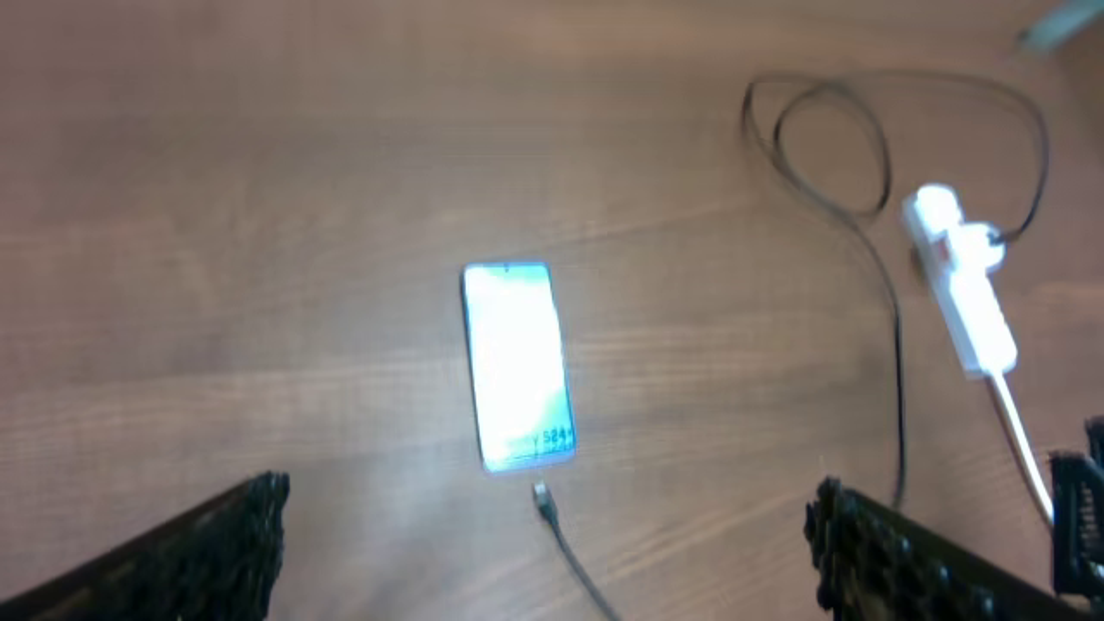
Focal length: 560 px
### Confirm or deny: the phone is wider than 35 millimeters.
Yep.

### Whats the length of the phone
166 millimeters.

